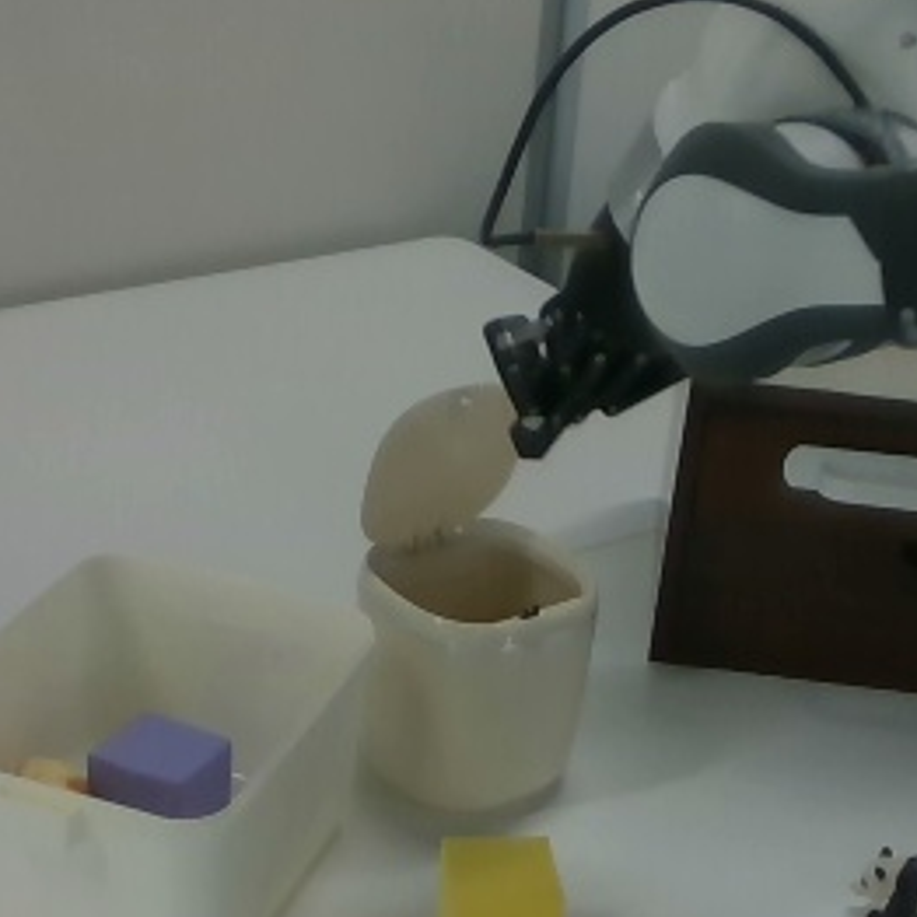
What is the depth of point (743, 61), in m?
0.898
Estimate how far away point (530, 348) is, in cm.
106.6
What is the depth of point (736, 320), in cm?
82.9
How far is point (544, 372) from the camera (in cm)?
111.4
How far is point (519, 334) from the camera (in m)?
1.055
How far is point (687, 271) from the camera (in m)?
0.831
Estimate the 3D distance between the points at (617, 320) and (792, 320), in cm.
22.0
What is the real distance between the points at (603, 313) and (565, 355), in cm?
4.7
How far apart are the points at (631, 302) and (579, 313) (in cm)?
3.6
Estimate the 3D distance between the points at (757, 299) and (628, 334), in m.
0.215
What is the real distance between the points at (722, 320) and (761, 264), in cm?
2.9
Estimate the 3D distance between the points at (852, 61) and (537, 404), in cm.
27.8
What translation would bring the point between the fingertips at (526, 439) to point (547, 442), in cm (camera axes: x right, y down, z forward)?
1.1, 0.4, -1.4
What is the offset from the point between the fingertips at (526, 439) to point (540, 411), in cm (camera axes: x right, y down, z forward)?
0.7, -0.9, -3.8
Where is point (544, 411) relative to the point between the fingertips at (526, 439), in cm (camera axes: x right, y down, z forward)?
0.9, -0.8, -4.5
